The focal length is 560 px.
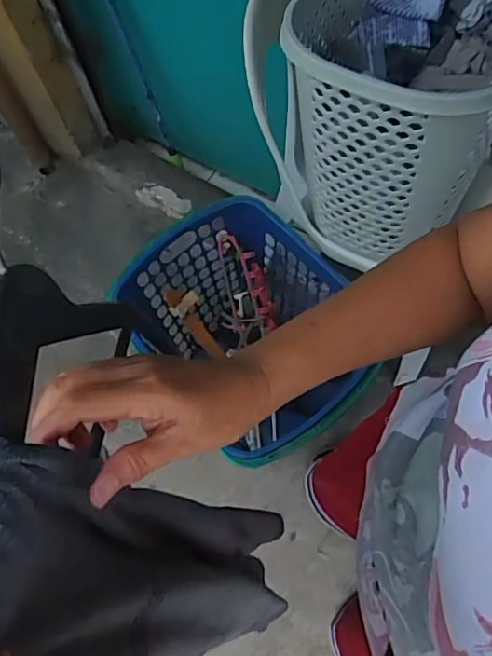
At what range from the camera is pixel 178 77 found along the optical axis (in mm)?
1299

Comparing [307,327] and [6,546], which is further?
[307,327]

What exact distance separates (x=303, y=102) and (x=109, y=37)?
74.3 cm

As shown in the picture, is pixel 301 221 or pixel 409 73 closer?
pixel 409 73

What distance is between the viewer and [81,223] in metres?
1.561

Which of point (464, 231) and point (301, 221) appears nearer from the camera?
point (464, 231)

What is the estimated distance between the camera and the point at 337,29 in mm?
838

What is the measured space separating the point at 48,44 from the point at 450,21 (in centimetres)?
85.1

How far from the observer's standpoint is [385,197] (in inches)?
31.31

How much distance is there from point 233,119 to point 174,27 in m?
0.284

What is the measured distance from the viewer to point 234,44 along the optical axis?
1260 mm

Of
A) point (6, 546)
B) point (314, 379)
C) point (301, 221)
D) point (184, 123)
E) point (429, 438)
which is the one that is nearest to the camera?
point (6, 546)

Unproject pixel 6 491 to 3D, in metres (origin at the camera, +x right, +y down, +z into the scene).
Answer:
(-0.094, 0.064, 0.229)

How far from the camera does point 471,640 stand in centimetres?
26.9

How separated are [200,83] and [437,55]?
0.652m

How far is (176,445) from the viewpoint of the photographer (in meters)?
0.301

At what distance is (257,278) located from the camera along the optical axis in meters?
1.139

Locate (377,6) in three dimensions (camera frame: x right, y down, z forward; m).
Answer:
(0.216, -0.528, 0.869)

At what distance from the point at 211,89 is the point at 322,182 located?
0.640 metres

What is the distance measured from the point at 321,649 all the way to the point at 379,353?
963 millimetres

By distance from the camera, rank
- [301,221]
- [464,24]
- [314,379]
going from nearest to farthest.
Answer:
[314,379] → [464,24] → [301,221]

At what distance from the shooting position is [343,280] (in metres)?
1.030

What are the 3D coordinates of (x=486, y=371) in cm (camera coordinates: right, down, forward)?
(13.1, 2.3, 30.0)
